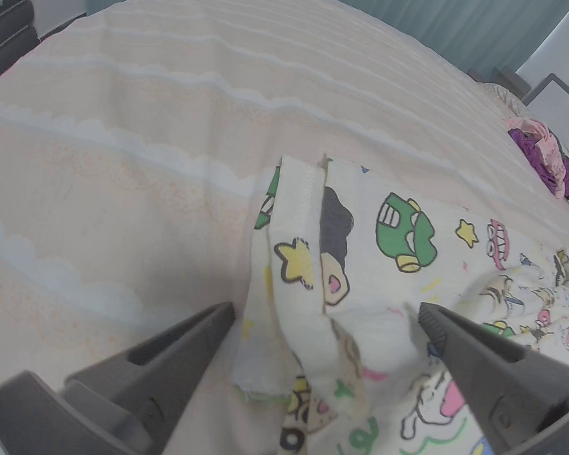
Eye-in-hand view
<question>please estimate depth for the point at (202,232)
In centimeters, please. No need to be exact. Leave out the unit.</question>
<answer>9</answer>
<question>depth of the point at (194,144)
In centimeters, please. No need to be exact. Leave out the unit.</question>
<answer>11</answer>
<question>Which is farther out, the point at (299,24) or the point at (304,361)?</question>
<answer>point at (299,24)</answer>
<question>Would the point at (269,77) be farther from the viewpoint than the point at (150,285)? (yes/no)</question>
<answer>yes</answer>
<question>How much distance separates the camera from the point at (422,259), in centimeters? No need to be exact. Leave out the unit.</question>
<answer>11</answer>
